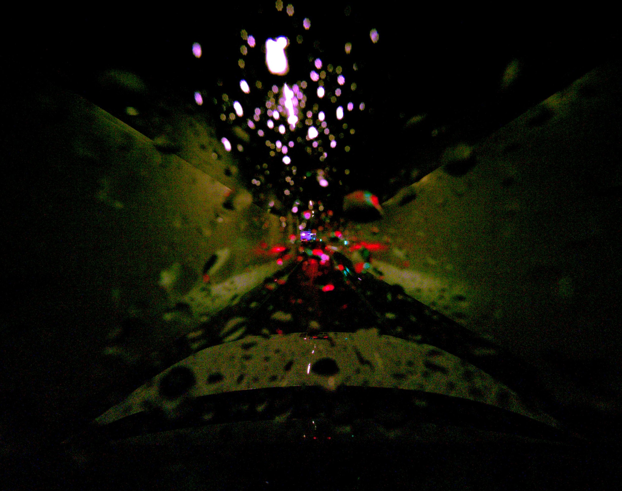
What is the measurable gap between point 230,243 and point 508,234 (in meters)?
5.69

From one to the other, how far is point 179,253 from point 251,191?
4.90m

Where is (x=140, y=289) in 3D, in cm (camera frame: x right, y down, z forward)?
(-227, 58, 302)

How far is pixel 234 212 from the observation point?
6496 millimetres

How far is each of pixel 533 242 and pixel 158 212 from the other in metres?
4.92

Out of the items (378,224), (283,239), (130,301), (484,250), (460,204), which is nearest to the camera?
(130,301)

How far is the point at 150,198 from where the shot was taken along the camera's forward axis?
3.25 m

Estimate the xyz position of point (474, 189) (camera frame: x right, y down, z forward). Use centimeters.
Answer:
(253, -86, 370)

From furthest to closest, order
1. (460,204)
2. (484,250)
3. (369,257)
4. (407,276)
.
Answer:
(369,257)
(407,276)
(460,204)
(484,250)

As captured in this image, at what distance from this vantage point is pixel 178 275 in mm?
3830

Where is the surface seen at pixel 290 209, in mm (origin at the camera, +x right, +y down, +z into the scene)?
(-2117, -2975, 20096)

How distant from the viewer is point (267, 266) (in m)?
10.5

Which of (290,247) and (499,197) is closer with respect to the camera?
(499,197)

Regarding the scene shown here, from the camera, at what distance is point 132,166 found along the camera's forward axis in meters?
2.97

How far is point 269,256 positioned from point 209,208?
19.4 ft

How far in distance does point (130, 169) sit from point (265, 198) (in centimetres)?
757

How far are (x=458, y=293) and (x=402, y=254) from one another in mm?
2807

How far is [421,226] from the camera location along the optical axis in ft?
18.5

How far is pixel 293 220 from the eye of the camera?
72.9 ft

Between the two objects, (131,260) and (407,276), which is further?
(407,276)

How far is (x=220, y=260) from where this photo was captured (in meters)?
5.45

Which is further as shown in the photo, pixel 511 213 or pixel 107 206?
pixel 511 213

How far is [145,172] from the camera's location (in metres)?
3.18
